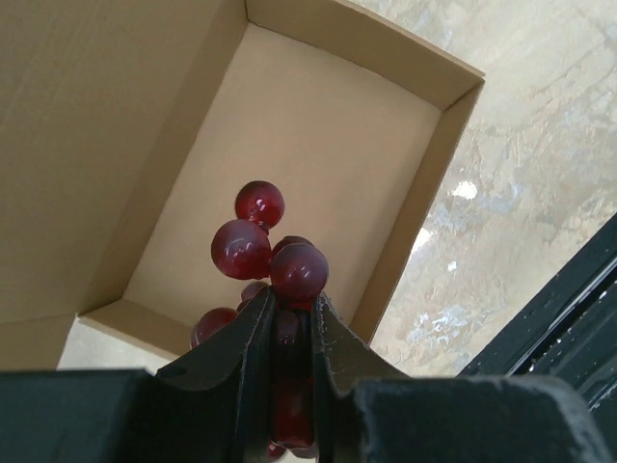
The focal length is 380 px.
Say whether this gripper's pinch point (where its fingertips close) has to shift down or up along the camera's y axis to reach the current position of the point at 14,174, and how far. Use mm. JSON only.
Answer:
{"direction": "up", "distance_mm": 50}

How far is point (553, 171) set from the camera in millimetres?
323

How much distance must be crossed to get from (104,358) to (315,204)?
21.1 cm

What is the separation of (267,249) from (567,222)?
0.296m

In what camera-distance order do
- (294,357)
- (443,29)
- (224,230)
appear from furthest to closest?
(443,29) → (224,230) → (294,357)

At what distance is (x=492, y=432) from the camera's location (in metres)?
0.030

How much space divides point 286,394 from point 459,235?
0.250m

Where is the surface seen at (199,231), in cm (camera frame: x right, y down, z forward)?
(-9.3, -0.3, 30.3)

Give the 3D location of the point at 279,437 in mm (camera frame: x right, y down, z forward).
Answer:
(-10, 58, 107)

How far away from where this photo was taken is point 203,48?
250 mm

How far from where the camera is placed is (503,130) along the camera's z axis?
31.9 cm

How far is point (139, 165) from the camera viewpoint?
238mm

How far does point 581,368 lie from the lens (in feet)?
1.047

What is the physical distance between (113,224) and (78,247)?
28 mm

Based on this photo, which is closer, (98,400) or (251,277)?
(98,400)

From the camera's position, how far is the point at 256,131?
30.4 cm

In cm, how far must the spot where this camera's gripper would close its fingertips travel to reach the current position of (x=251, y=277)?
1.9

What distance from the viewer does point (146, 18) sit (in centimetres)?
18.6

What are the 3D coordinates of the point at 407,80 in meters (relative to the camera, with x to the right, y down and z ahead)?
(0.073, -0.122, 0.296)

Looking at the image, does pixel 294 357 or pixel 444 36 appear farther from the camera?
pixel 444 36

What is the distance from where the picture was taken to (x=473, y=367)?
0.319 m

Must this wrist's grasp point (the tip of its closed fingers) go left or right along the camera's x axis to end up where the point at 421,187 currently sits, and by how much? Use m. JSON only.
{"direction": "right", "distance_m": 0.091}

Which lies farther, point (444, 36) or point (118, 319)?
point (444, 36)

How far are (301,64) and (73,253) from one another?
0.217 meters

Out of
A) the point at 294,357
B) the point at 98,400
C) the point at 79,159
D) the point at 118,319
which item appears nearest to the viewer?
the point at 98,400

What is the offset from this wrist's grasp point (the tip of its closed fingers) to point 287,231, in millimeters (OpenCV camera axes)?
(-14, -27, 159)

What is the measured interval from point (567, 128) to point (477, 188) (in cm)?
9.7
